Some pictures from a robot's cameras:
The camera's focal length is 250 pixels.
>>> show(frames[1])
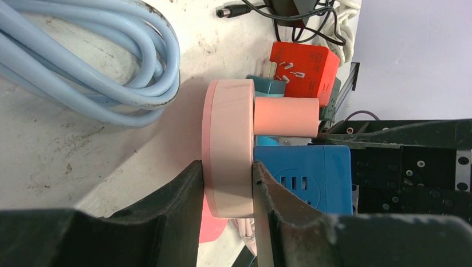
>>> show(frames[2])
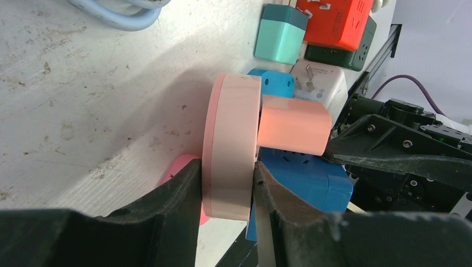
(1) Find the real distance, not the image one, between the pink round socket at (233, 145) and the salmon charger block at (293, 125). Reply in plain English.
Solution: ~4.0cm
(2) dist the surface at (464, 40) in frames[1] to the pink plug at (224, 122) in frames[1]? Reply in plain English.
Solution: It comes to 68.8cm.
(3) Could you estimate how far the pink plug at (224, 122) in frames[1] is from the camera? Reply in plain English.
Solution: It's roughly 13.7cm from the lens.
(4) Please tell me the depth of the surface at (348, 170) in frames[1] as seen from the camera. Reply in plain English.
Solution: Maybe 15.2cm.
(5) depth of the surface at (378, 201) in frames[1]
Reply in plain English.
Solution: Around 22.8cm.
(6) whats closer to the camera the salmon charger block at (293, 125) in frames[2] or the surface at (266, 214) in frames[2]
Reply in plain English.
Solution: The surface at (266, 214) in frames[2] sits closer.
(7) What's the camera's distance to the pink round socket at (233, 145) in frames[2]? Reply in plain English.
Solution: Maybe 13.3cm.
